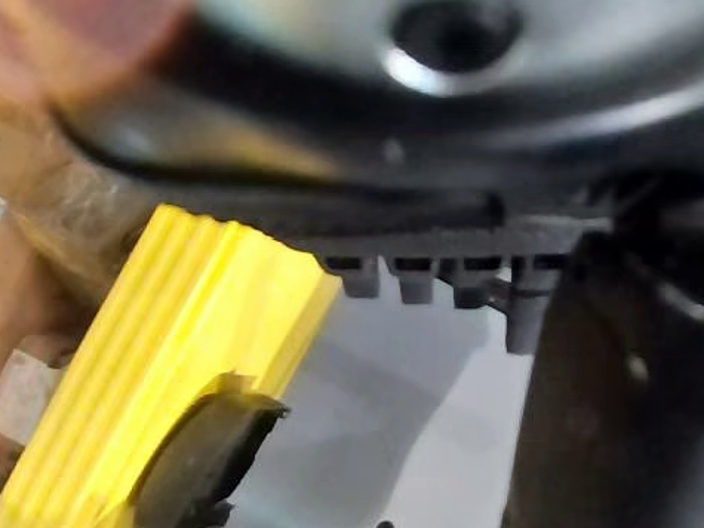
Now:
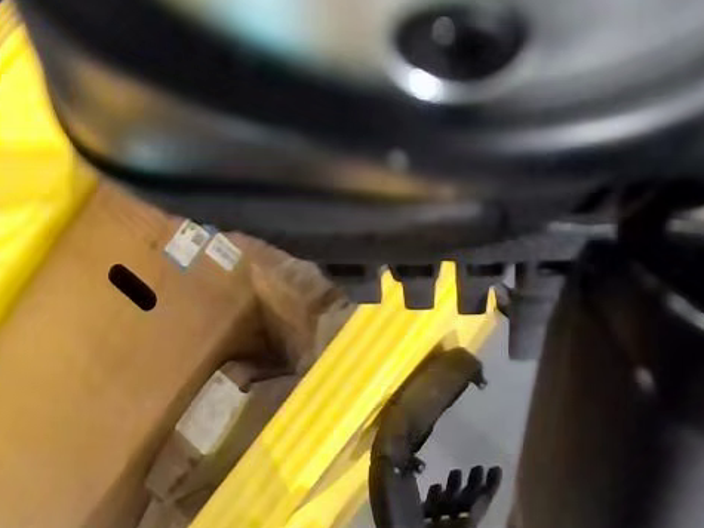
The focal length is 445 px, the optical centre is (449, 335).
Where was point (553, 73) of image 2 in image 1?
moved
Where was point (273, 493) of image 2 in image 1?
[67, 470]
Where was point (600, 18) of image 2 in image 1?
moved
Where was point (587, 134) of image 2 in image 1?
moved
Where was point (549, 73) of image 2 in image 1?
moved
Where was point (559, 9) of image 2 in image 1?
moved
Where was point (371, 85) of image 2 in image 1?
moved
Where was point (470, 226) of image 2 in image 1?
on the gripper
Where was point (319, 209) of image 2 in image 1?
on the gripper
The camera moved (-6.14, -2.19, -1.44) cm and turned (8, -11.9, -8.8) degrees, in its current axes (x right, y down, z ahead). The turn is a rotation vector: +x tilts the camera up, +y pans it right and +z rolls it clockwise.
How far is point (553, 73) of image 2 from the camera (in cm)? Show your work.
Match in image 1: it moved, so can't triangulate
Estimated depth ~ 4.3 cm
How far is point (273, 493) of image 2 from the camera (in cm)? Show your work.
Match in image 1: (67, 470)
Lens distortion: small
Without the rotation = (67, 470) rotated by (-8, 11.9, 8.8) degrees = (176, 468)
Parallax in x = 176 - 273 = -97 px
Pixels from centre = 176 - 449 = -273 px
Depth = (focal length * move right - pixels from centre * move ahead) / parallax = (445 * (-6.14) - (-273) * (-1.44)) / (-97) = (-2732.3 - 393.12) / (-97) = -3125.42 / (-97) = 32.2 cm
